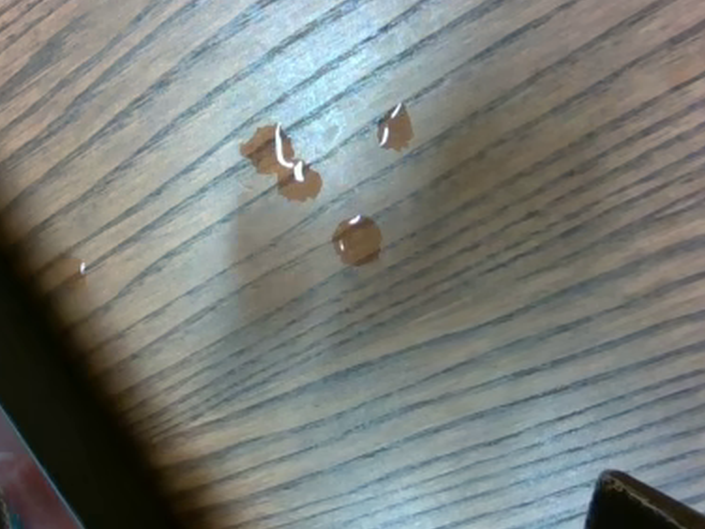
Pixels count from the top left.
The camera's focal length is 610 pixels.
> Which is at less depth: point (456, 156) or the table near (289, 505)?
A: point (456, 156)
B: the table near (289, 505)
A
> How far does the camera sit from point (507, 447)?
A: 7.1 inches
B: 4.5 inches
A
> Depth estimate for point (34, 338), please.
A: 6.8 inches
B: 21.1 inches
C: 12.0 inches
A
> Is point (173, 456) nearer the camera than point (364, 177) is?
A: Yes
B: No
B
> Are the camera and point (479, 237) separated by more than 9 inches?
A: No
B: Yes
A
> how far apart point (456, 156) and point (479, 237)
0.9 inches
> distance camera point (379, 460)
A: 13.3 inches
B: 4.0 inches
C: 2.2 inches
D: 7.3 inches
D
> How far do you reckon the table near (289, 505) is from point (34, 338)?
A: 3.7 inches
B: 1.0 inches
C: 1.9 inches
D: 7.3 inches
A
